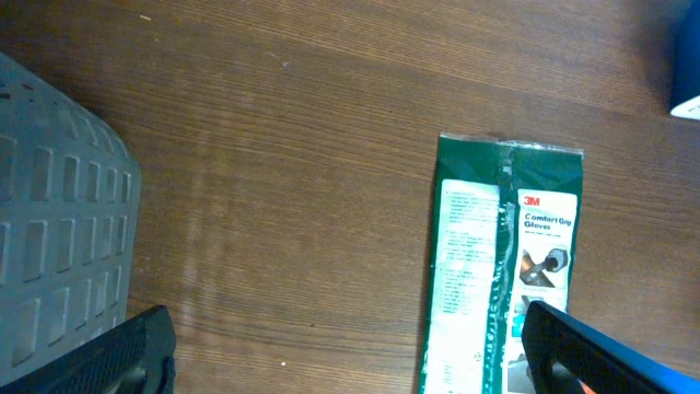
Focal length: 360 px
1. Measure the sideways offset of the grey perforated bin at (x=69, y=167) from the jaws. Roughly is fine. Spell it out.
Left by sixteen centimetres.
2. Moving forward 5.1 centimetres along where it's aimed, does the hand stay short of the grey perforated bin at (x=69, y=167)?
Yes.
